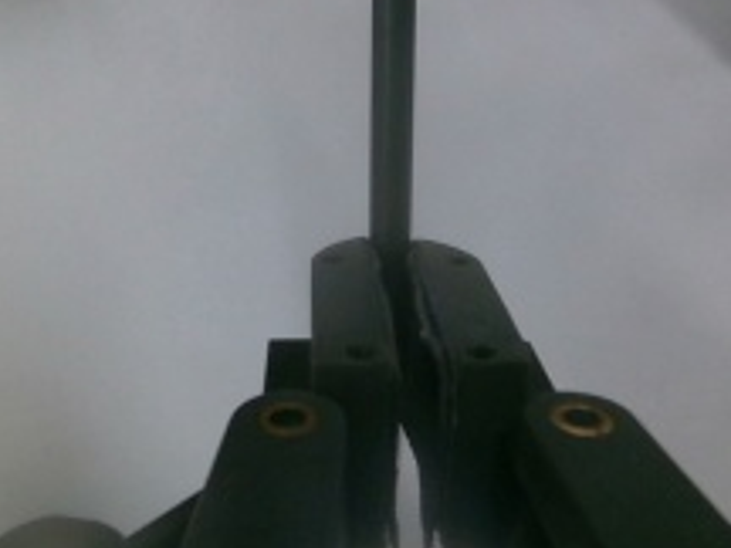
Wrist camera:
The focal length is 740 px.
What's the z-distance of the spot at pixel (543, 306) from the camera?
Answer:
Estimated at 18.0 centimeters.
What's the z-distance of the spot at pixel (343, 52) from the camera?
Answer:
Estimated at 23.5 centimeters.
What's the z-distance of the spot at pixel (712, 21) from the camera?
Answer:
Estimated at 21.4 centimeters.
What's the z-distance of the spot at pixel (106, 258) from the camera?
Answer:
Estimated at 21.1 centimeters.
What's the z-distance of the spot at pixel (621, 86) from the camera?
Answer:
Estimated at 20.8 centimeters.
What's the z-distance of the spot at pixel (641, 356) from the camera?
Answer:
Estimated at 17.0 centimeters.
